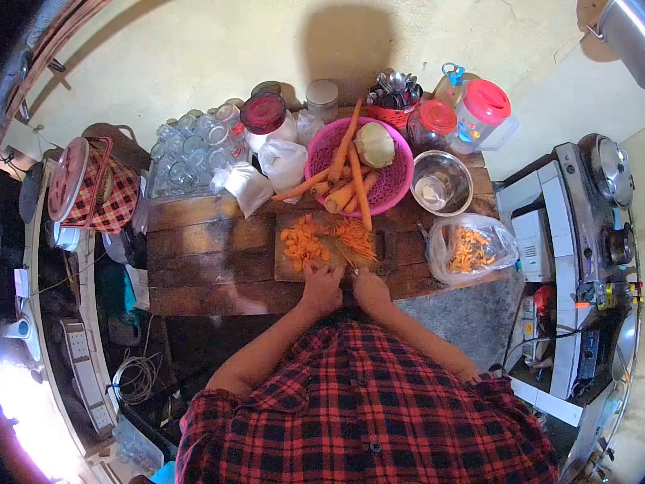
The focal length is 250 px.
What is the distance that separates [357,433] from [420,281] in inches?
19.08

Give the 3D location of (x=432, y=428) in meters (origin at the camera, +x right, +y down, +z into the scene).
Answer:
(0.095, 0.174, 0.164)

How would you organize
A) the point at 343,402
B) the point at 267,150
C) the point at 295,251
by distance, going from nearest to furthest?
the point at 343,402 → the point at 267,150 → the point at 295,251

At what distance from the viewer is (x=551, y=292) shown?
1.06 meters

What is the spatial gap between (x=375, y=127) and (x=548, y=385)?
1.74m

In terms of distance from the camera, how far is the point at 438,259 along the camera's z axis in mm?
545

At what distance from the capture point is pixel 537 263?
3.872 ft

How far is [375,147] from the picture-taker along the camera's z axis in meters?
0.54

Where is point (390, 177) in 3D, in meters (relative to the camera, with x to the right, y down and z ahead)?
(0.181, -0.175, 0.638)

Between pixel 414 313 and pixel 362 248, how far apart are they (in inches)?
38.21

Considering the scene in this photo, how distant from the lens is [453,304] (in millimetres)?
1354

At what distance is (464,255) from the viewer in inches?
23.48

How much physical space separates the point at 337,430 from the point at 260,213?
1.833 ft

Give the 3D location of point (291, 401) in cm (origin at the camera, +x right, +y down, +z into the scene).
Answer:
(-3.4, 16.0, 21.2)

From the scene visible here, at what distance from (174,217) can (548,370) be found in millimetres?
2120

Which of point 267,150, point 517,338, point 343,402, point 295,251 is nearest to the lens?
point 343,402

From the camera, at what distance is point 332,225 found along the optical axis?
617 millimetres

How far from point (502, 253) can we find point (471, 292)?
3.126 ft

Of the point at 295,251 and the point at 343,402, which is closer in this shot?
the point at 343,402

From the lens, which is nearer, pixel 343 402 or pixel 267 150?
pixel 343 402

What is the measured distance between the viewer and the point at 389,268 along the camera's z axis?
598 millimetres

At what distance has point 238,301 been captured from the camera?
0.62 m
